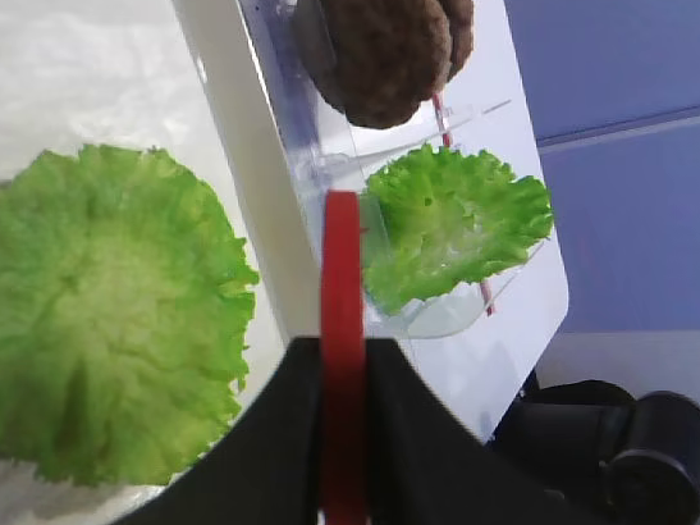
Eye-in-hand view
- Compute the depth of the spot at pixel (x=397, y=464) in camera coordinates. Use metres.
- 0.077 m
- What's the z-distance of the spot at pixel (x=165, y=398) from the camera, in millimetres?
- 219 mm
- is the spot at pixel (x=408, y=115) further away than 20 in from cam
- no
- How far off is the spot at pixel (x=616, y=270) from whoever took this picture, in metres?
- 1.097 m
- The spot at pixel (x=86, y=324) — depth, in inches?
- 7.8 in
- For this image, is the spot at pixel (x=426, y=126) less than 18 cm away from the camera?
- no
